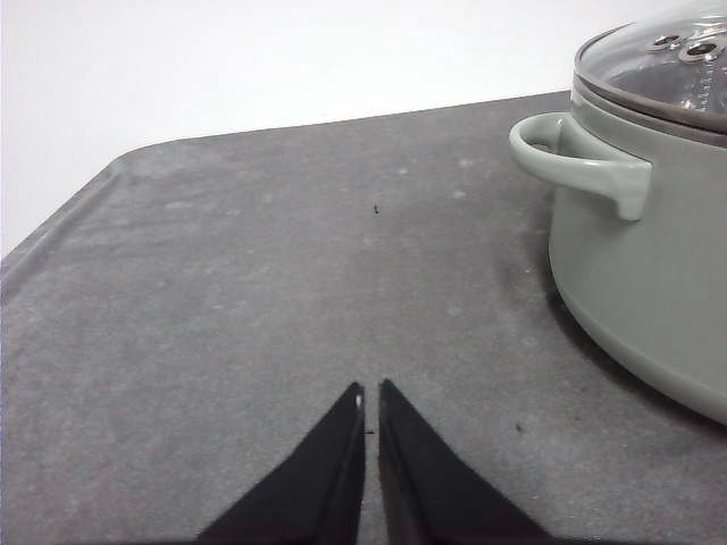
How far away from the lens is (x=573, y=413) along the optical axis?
257mm

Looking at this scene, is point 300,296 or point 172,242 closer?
point 300,296

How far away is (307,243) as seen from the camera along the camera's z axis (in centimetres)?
43.9

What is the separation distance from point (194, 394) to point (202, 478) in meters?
0.061

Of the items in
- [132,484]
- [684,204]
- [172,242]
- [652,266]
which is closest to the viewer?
[684,204]

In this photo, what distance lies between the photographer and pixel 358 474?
10.7cm

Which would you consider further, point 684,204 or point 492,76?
point 492,76

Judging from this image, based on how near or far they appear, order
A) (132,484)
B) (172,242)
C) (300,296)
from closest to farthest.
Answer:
1. (132,484)
2. (300,296)
3. (172,242)

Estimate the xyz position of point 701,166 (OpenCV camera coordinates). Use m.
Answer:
(0.113, -0.037, 0.181)

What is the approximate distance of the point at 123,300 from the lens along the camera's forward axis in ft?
1.298

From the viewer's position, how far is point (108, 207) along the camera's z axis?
0.563 m

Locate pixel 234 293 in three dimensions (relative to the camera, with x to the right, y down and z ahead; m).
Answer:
(-0.107, 0.016, 0.386)

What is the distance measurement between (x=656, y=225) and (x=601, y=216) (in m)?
0.027

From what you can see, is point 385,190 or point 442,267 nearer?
point 442,267

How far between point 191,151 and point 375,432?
570 millimetres

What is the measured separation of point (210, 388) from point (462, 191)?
29.3cm

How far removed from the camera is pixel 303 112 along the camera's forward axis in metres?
0.725

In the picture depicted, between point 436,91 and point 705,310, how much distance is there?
58.0cm

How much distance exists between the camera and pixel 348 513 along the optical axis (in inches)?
3.68

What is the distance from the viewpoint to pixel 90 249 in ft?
1.568

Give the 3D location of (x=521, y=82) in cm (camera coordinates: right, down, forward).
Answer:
(19.6, -25.9, 70.7)

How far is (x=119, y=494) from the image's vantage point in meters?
0.250

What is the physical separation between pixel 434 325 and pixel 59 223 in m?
0.426
